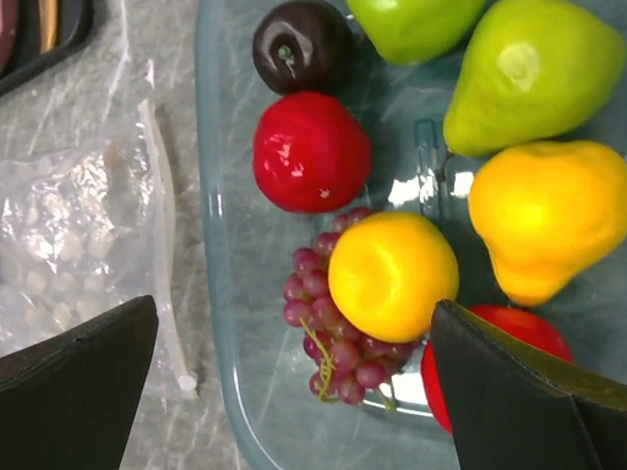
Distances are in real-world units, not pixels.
I want to know how far point (x=350, y=118) is from point (x=71, y=70). Tell me briefly.
About 345 mm, straight-line.

From the camera, how far is point (x=360, y=181)? Tell me briefly.
About 297 mm.

What distance is point (x=350, y=118) from the camera at? Tell me briefly.
Looks like 294 mm.

